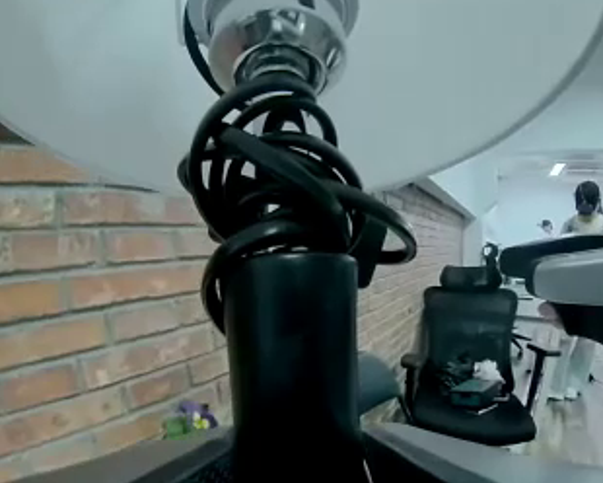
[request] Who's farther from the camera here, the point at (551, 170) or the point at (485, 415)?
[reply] The point at (551, 170).
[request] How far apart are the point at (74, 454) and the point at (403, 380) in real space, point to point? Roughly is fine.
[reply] About 54 inches.
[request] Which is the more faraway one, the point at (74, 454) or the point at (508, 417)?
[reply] The point at (508, 417).
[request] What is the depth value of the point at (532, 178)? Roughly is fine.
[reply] About 123 inches.
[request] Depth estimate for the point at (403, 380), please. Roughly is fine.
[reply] About 51 inches.
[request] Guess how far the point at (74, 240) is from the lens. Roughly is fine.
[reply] About 14 inches.
